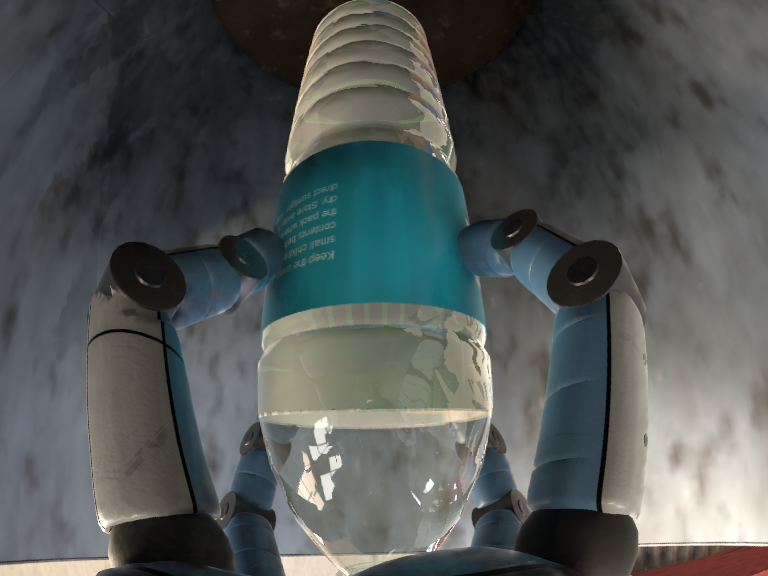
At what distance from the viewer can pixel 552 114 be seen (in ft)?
0.67

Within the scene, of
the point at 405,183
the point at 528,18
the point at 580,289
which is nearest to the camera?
the point at 580,289

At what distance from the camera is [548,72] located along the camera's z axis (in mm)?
204

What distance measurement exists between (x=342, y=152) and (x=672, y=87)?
0.485 feet

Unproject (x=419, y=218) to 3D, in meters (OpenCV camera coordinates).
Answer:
(0.011, -0.021, 0.110)

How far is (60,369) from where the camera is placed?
10.9cm

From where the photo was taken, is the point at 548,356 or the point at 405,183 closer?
the point at 405,183

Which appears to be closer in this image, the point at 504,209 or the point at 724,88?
the point at 724,88

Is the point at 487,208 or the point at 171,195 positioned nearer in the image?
the point at 171,195

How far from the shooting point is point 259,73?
10.18 inches

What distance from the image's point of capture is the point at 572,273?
66 millimetres

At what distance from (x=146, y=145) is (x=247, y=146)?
0.08 meters

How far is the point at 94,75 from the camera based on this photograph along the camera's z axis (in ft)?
0.36

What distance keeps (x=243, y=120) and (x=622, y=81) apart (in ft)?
0.82

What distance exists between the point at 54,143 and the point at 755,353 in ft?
0.94

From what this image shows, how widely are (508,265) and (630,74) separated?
142 millimetres

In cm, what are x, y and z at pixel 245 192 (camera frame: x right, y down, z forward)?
(-9.3, -6.4, 22.7)

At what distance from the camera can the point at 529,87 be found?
0.730 ft

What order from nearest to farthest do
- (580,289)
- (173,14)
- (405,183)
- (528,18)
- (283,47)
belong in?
1. (580,289)
2. (405,183)
3. (173,14)
4. (528,18)
5. (283,47)

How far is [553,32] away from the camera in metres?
0.19

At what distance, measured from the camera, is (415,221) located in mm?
109

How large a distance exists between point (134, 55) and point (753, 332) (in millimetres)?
311

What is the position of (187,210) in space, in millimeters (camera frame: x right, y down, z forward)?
(-116, -46, 190)
